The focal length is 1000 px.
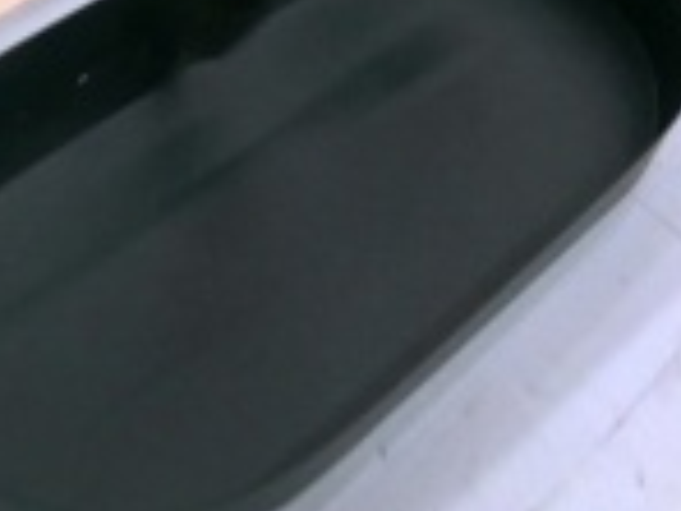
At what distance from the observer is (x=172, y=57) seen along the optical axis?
13.32 inches

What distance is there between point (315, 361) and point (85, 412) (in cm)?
6.7

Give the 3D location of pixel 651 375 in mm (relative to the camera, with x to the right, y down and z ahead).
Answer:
(89, 35, 307)

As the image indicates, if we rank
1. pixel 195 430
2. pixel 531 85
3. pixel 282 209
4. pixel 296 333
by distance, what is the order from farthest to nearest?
1. pixel 531 85
2. pixel 282 209
3. pixel 296 333
4. pixel 195 430

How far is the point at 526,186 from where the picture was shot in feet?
1.103

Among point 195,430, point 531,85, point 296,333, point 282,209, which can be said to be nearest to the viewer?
point 195,430

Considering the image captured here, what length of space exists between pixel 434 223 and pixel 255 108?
71 millimetres

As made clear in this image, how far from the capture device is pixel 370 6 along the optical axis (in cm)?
37.1

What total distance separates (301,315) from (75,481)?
0.082 meters

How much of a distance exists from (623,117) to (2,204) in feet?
0.695

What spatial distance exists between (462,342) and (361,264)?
41 millimetres

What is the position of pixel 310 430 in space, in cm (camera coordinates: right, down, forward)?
(-0.9, 4.8, 27.7)

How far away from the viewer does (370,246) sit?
0.314 meters

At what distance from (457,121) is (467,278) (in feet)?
0.204

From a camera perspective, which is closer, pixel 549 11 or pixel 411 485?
pixel 411 485

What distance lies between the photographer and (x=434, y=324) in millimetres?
303

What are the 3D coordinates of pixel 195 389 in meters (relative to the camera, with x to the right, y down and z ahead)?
(-0.041, 0.038, 0.278)

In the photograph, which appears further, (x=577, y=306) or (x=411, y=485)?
(x=577, y=306)

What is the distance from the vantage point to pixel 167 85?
335mm

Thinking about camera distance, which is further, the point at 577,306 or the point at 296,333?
the point at 577,306

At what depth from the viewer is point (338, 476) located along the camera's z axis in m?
0.273

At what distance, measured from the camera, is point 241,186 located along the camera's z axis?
318 mm

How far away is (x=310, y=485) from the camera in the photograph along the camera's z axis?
0.875 ft
